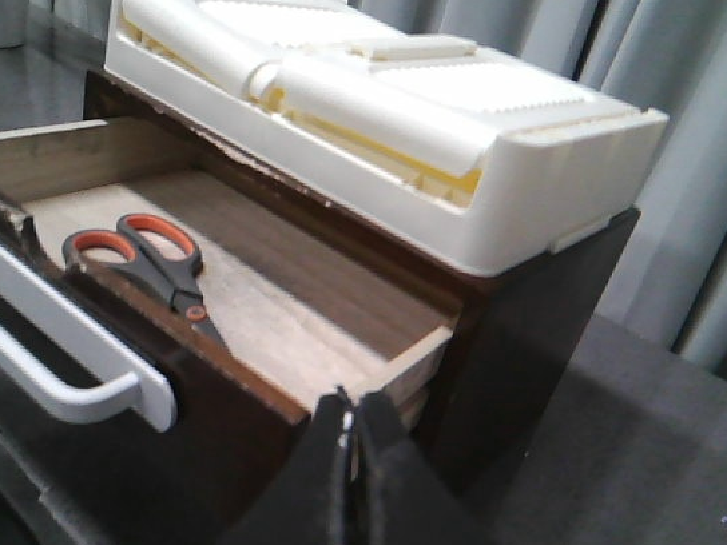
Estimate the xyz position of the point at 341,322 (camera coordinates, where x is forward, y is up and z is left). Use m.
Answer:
(0.409, -0.031, 0.014)

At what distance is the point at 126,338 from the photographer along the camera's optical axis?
0.276 meters

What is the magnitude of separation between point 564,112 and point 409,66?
0.098 meters

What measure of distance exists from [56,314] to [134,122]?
0.783 feet

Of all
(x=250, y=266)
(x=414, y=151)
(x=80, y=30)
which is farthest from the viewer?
(x=80, y=30)

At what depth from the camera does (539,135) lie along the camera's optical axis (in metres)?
0.316

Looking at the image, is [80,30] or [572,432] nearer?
[572,432]

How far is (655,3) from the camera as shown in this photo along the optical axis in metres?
0.701

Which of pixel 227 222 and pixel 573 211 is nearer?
pixel 573 211

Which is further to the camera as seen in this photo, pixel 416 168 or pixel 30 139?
pixel 30 139

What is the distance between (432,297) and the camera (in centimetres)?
33.5

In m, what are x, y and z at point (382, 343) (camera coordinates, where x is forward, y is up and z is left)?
(0.401, -0.044, -0.012)

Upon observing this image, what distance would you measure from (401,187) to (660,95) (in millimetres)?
538

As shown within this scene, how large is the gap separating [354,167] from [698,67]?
0.546m

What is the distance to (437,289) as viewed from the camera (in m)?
0.329

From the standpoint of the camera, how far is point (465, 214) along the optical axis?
1.032 feet

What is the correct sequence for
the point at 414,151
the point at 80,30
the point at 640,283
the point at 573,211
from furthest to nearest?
the point at 80,30 > the point at 640,283 > the point at 573,211 > the point at 414,151

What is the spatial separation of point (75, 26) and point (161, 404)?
1.324m

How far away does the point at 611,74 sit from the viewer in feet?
2.432

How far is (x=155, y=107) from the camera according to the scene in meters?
0.425

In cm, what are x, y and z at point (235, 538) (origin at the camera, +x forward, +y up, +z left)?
(7.1, -2.9, 1.4)

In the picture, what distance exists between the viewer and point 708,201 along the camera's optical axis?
707mm

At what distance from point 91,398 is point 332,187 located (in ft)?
0.547
